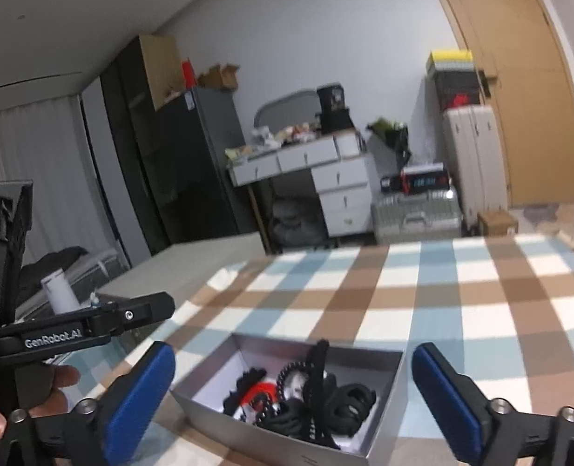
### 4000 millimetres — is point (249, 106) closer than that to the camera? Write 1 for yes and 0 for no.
1

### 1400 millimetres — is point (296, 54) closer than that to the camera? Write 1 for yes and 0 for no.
0

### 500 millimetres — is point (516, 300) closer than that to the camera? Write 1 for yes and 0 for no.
1

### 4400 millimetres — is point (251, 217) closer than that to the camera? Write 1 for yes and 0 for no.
1

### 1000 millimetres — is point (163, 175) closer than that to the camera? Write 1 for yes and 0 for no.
0

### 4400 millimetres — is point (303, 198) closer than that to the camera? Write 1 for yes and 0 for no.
1

